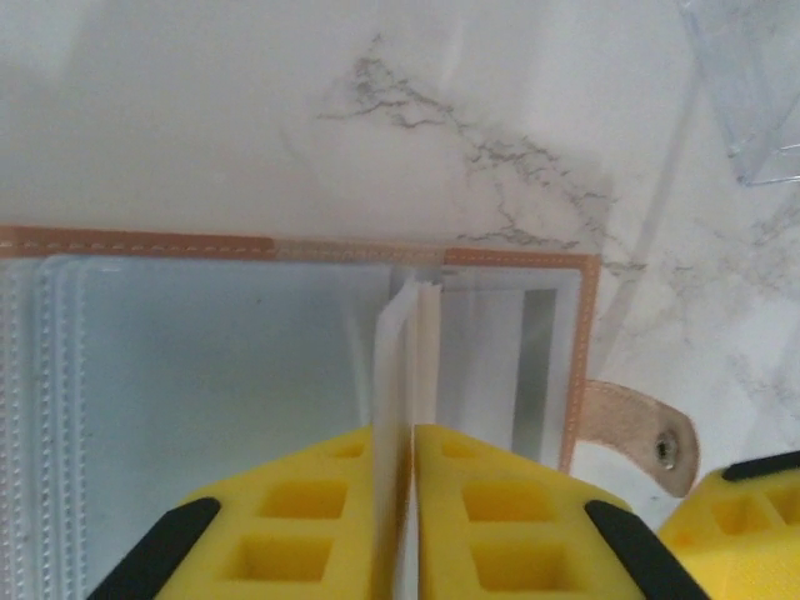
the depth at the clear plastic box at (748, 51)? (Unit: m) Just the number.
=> 0.186
